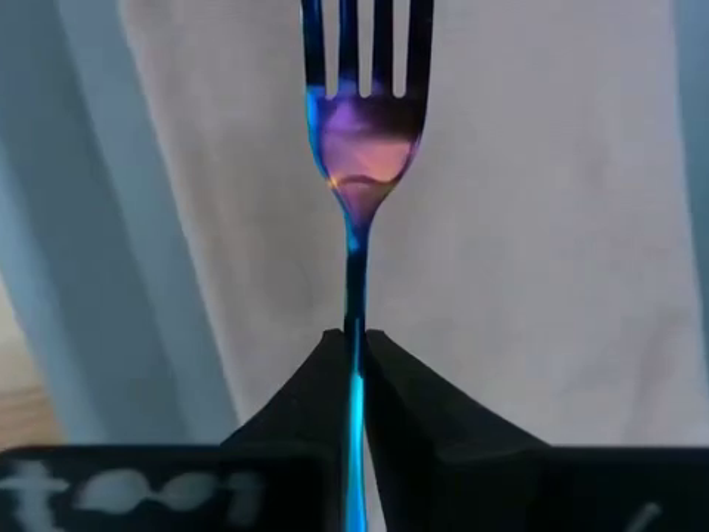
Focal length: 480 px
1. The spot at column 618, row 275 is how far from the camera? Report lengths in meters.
About 0.134 meters
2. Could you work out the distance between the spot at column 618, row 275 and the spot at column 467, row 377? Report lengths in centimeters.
About 4.9 centimeters
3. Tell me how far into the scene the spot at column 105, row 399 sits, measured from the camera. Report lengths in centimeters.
About 10.9 centimeters
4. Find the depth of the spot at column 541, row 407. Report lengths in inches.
About 5.5 inches
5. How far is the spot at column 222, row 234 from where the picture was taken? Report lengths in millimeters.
About 109 millimeters
